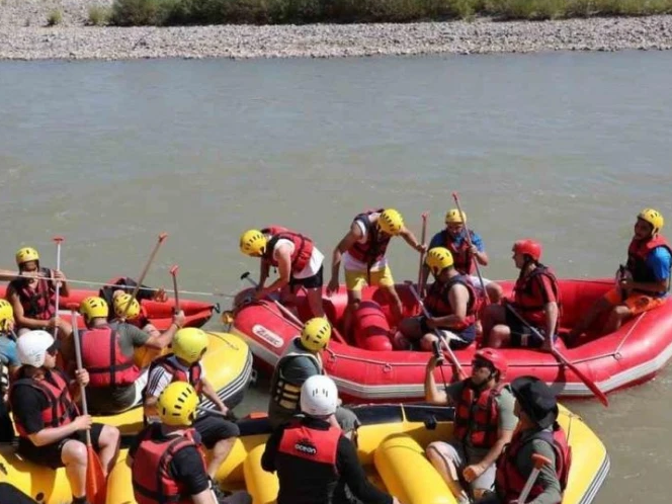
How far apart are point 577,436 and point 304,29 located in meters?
19.8

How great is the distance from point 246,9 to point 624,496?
70.7ft

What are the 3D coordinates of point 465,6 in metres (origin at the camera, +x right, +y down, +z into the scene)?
(3.22, -6.16, 24.03)

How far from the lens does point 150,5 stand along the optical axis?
25691 millimetres

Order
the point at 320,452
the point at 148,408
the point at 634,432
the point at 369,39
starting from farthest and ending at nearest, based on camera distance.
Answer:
the point at 369,39 → the point at 634,432 → the point at 148,408 → the point at 320,452

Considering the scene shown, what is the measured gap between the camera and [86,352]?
507 cm

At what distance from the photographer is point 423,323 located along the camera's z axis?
6490mm

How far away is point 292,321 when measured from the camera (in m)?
6.63

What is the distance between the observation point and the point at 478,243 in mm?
6937

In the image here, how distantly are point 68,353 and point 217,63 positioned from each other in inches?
658

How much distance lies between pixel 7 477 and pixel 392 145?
10337 millimetres

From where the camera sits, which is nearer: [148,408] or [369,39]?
[148,408]

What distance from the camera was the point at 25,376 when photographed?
4.30 meters

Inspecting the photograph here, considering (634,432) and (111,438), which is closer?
(111,438)

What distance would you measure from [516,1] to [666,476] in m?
19.4

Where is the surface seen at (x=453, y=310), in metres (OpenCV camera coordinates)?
(0.76, 0.38, 6.17)

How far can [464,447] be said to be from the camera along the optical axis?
4853 mm

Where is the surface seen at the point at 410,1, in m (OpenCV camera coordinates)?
(1.87, -6.38, 24.23)

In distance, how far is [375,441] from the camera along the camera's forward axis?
5059mm

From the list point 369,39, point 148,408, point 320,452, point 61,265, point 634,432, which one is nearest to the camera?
point 320,452

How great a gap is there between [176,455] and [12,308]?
7.65 feet

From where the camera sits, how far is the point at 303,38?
75.0ft

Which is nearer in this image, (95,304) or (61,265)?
(95,304)
